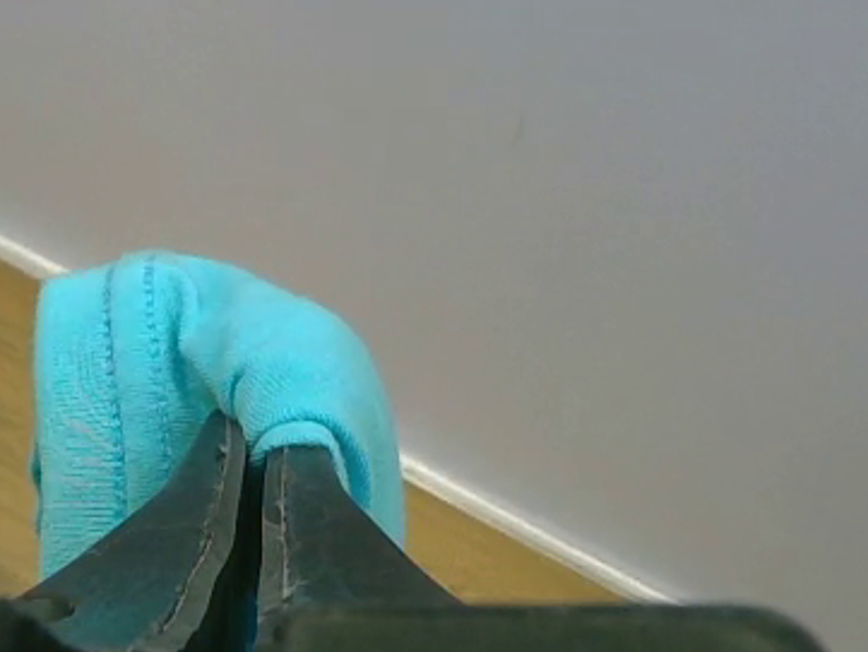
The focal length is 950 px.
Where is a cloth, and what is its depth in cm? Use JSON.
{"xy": [157, 340], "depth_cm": 14.8}
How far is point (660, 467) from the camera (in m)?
0.63
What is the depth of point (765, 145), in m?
0.46
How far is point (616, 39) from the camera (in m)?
0.47
